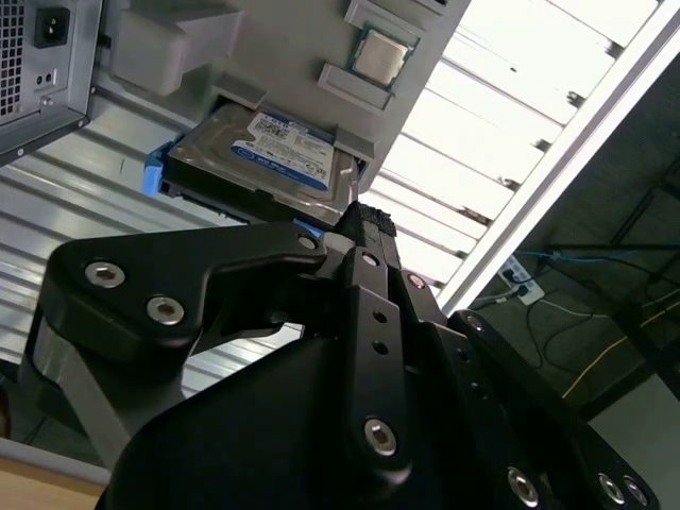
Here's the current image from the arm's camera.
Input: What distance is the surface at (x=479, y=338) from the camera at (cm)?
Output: 11.0
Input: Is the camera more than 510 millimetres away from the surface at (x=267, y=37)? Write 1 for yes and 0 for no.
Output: 0
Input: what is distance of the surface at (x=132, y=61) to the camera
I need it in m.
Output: 0.188
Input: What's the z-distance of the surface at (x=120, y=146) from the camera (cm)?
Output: 36.2
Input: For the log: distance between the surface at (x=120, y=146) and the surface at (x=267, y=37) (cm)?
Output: 16.1
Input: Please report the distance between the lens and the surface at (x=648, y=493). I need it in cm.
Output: 7.9
